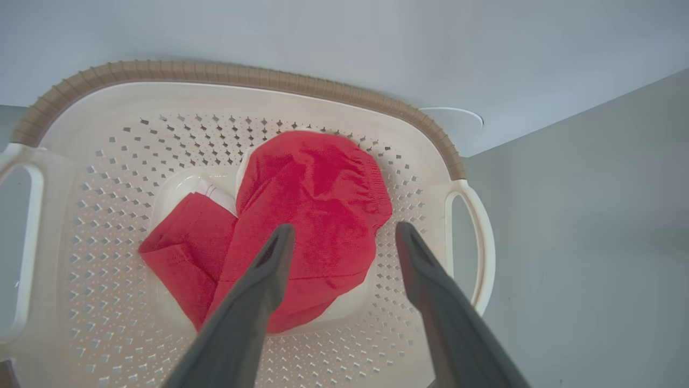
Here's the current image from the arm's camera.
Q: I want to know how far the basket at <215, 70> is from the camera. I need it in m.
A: The depth is 0.184 m.
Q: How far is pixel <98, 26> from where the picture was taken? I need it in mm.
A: Estimated at 153 mm.
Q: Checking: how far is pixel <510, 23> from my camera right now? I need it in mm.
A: Approximately 154 mm.
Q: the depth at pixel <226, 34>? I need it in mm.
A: I'd say 168 mm.
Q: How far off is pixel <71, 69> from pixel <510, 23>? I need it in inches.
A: It comes to 12.2 in.
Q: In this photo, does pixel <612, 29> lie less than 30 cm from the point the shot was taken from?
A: yes
